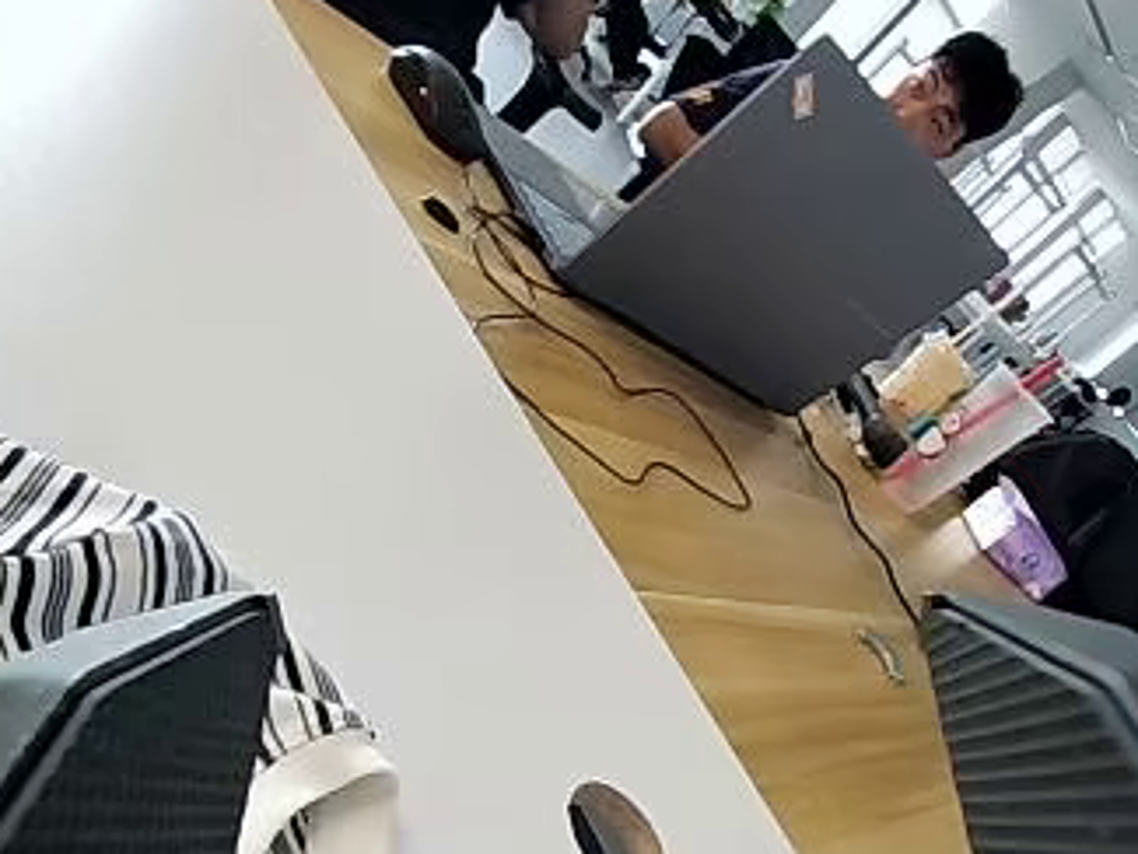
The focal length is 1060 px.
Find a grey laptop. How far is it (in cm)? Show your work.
Pixel: (765, 232)
Edges: (597, 307), (876, 95)
Apparent size = √((876 - 597)² + (307 - 95)²) = 350 px
Real size ≈ 23.8 cm
Distance from the camera = focal length · real size / apparent size = 1060 · 23.8 / 350 = 72.1 cm
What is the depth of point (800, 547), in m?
0.772
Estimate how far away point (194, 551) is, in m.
0.319
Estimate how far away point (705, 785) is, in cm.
45.5
